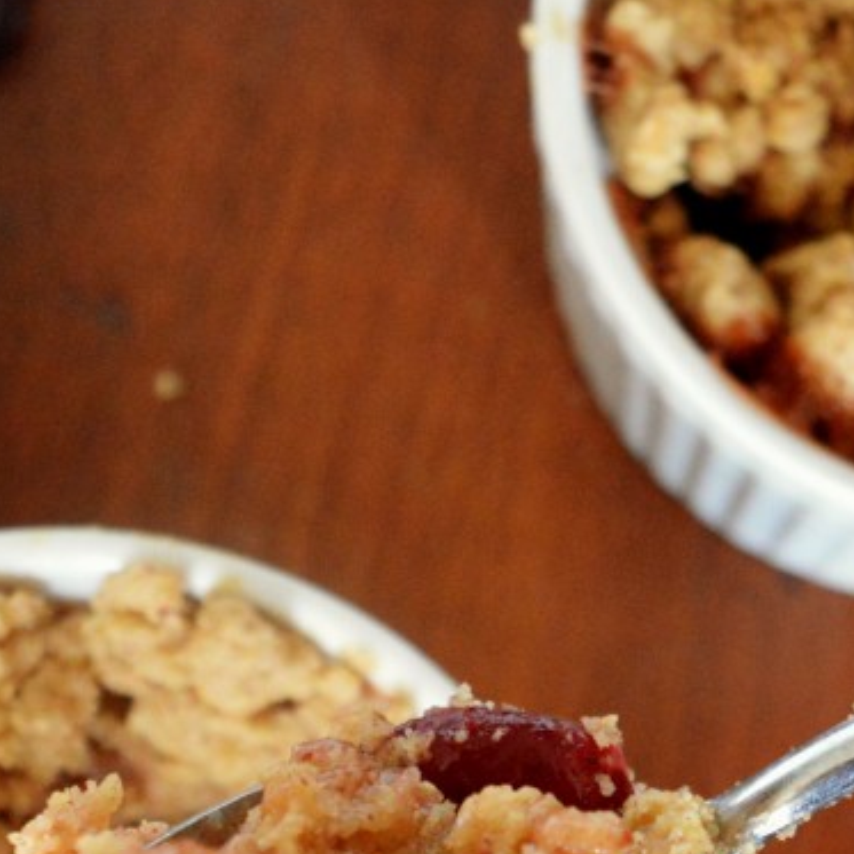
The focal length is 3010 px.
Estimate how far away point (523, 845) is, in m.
0.19
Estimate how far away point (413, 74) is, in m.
0.26
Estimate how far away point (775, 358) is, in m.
0.23
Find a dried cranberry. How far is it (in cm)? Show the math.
Position in the image: (518, 754)
Endpoints: (399, 729), (633, 779)
Apparent size = √((633 − 399)² + (779 − 729)²) = 239 px
Physical size ≈ 1.6 cm
Depth = focal length × physical size ÷ apparent size = 3010 × 1.6 ÷ 239 = 20.2 cm
